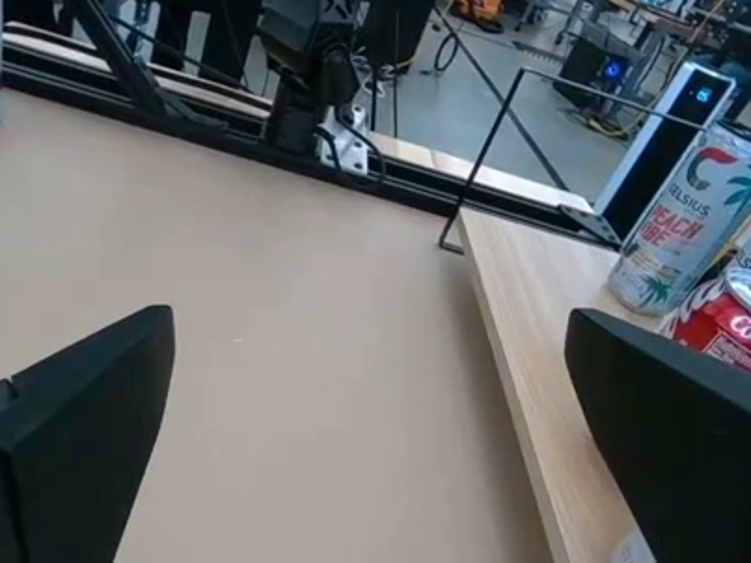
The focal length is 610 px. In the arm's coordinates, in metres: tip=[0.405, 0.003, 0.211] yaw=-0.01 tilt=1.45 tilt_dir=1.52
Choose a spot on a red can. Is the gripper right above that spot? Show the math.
Red can: at (746, 321)
Where the gripper would land: below the picture
Gap right in the picture ≈ 0.206 m
Gap up in the picture ≈ 0.133 m
Picture right, in the arm's axes = (cos(yaw), sin(yaw)) = (cos(-0.01), sin(-0.01)) = (1.000, -0.010)
Picture up, in the arm's axes = (-sin(yaw), cos(yaw)) = (0.010, 1.000)
Move = gap right · picture right + gap up · picture up = 0.206 · (1.000, -0.010) + 0.133 · (0.010, 1.000) = (0.207, 0.131) m
Target = tip + move = (0.405, 0.003) + (0.207, 0.131) = (0.612, 0.134) m
Distance to move = √(0.207² + 0.131²) = 0.245 m
Lined up (within 0.02 m)? 0.245 ≥ 0.02, so no
